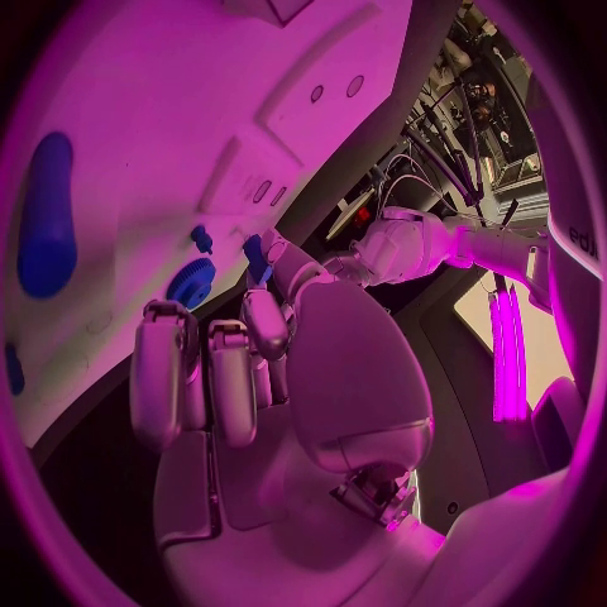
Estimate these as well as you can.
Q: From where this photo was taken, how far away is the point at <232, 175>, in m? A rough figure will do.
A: The point at <232, 175> sits about 0.10 meters away.
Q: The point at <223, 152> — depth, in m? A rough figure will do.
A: Roughly 0.09 meters.
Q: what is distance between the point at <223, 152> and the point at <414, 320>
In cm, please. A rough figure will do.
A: About 291 centimeters apart.
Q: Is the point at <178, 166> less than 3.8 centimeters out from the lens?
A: No
